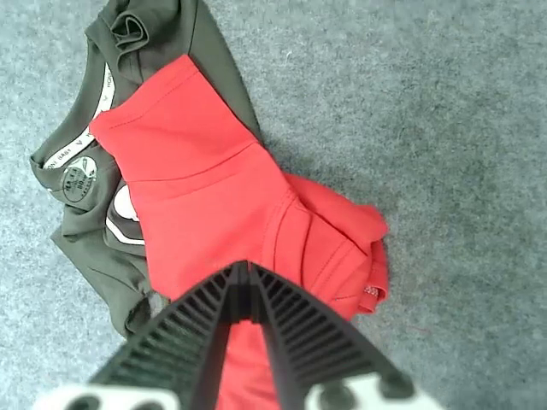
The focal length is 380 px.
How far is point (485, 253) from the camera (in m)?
0.272
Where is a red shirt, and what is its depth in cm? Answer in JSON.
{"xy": [215, 202], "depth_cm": 24.8}
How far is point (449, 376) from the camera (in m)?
0.270
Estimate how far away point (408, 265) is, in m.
0.278
